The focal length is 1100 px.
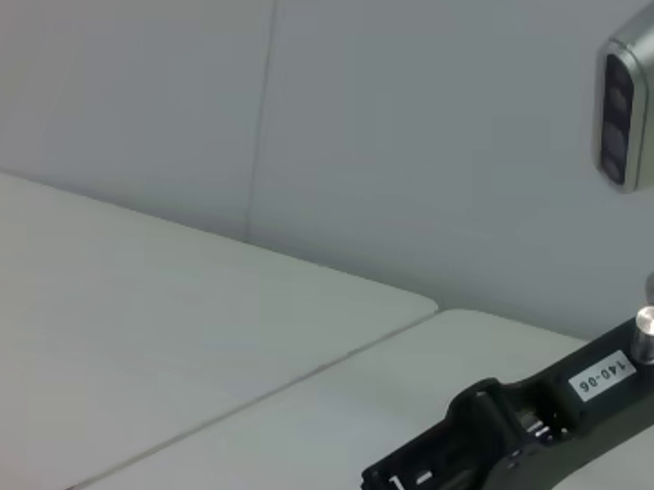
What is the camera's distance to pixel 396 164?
94.7 centimetres

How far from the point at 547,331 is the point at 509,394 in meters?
0.521

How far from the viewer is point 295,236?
100.3 centimetres

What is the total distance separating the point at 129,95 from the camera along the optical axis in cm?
105.3

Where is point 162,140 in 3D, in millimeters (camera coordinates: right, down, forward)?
(-156, -99, 1046)

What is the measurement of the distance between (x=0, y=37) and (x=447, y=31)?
0.468 m

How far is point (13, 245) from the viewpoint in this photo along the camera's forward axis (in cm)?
88.8

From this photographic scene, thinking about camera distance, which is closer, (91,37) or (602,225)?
(602,225)

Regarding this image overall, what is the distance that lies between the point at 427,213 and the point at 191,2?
0.292 meters

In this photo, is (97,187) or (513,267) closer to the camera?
(513,267)

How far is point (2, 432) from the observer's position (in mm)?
567

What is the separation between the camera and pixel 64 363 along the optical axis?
0.670m

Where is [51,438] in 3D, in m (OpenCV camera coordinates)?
(-0.142, 0.100, 0.572)

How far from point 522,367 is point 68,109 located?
53.8 centimetres

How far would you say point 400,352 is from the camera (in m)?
0.784

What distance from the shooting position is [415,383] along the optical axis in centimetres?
72.8

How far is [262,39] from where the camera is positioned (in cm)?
98.1

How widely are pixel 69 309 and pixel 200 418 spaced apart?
18.6 cm

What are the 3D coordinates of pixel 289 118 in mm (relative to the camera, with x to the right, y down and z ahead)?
(-33, -113, 984)

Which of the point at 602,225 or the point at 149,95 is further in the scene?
the point at 149,95

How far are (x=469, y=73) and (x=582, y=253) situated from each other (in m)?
0.172
